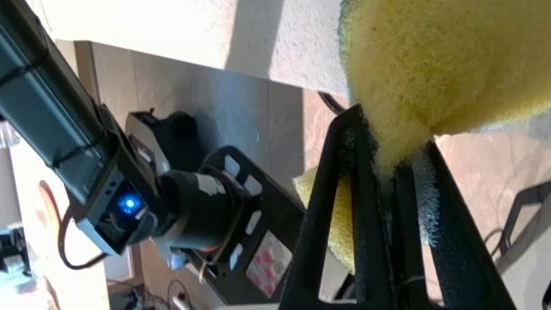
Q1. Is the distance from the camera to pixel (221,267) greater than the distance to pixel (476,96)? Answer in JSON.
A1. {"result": true}

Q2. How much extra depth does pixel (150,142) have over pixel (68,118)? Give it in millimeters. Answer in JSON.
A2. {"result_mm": 1937}

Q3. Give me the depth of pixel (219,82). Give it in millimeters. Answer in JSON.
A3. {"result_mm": 2392}

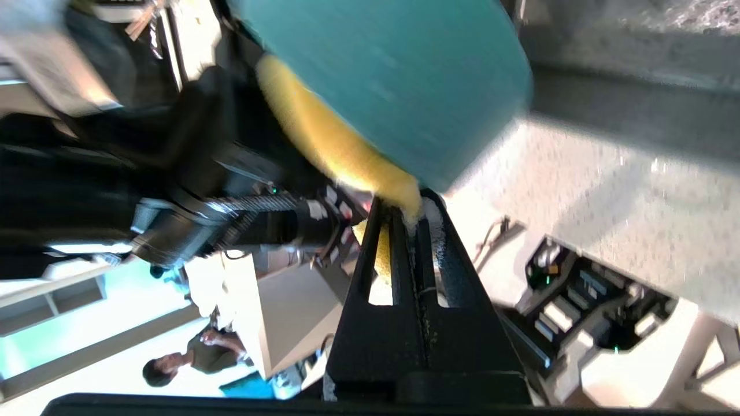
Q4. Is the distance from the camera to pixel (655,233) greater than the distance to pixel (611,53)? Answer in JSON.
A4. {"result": false}

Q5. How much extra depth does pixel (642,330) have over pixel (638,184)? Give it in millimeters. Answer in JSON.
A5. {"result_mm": 657}

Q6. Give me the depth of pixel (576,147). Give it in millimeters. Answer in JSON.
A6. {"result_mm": 298}

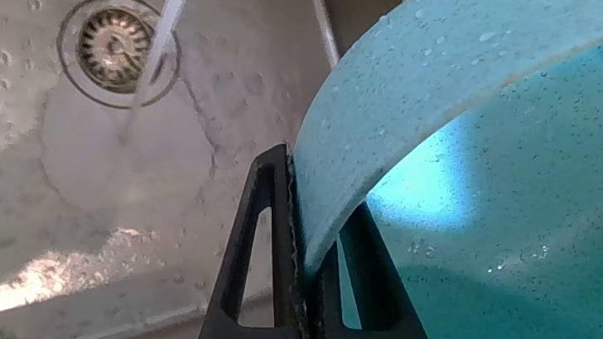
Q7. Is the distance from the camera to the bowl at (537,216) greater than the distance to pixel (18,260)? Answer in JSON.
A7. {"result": false}

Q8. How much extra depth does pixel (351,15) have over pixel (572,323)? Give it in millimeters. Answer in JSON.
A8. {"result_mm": 418}

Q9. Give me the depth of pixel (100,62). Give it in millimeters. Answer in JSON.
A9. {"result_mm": 507}

